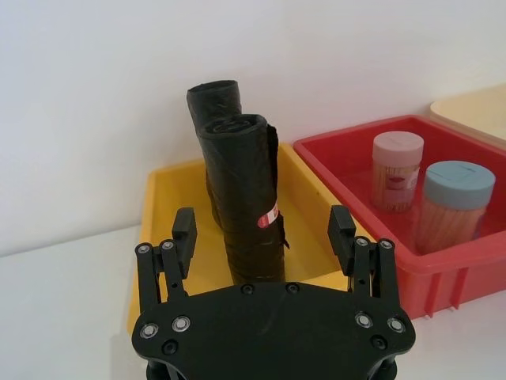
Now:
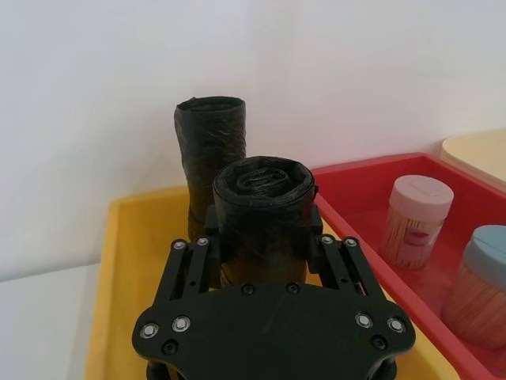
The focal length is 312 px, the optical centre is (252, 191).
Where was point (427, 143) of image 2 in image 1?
[418, 107]
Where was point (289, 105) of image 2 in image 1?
[282, 83]
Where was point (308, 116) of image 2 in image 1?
[299, 91]
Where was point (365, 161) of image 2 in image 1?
[357, 126]
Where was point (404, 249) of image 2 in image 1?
[388, 194]
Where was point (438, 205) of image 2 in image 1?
[409, 151]
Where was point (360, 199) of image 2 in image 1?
[355, 159]
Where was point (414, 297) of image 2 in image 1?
[373, 215]
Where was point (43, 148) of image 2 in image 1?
[98, 132]
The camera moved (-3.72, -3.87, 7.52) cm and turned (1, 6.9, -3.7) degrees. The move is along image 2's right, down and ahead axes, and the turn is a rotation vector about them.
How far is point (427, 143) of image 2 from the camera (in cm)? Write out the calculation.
Match in image 1: (418, 107)
Lens distortion: small
Without the rotation = (418, 107) rotated by (-1, -6.9, 3.7) degrees = (376, 126)
Disparity in x = 376 - 427 = -51 px
Pixels from centre = 376 - 252 = 124 px
Depth = (focal length * move right - pixels from centre * move ahead) / disparity = (312 * (-3.72) - 124 * 7.52) / (-51) = (-1160.64 - 932.48) / (-51) = -2093.12 / (-51) = 41.0 cm
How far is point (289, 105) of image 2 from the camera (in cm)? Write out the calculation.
Match in image 1: (282, 83)
Lens distortion: small
Without the rotation = (282, 83) rotated by (-1, -6.9, 3.7) degrees = (251, 91)
Disparity in x = 251 - 289 = -38 px
Pixels from centre = 251 - 252 = -1 px
Depth = (focal length * move right - pixels from centre * move ahead) / disparity = (312 * (-3.72) - (-1) * 7.52) / (-38) = (-1160.64 - (-7.52)) / (-38) = -1153.12 / (-38) = 30.3 cm
